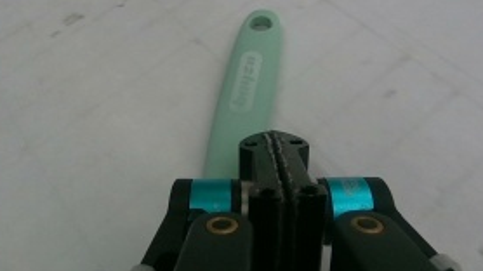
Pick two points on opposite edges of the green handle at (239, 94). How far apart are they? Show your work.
True size ≈ 1.7 cm
Edge pixels: (221, 91), (273, 101)
Apparent size = √((273 - 221)² + (101 - 91)²) = 53 px
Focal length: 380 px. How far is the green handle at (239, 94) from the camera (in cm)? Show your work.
Distance from the camera = focal length × true size / apparent size = 380 × 1.7 / 53 = 12.2 cm
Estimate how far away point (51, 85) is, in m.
0.141
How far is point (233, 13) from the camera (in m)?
0.147
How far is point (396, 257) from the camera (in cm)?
5.9
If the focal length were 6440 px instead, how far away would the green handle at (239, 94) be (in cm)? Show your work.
Distance from the camera = focal length × true size / apparent size = 6440 × 1.7 / 53 = 206.6 cm
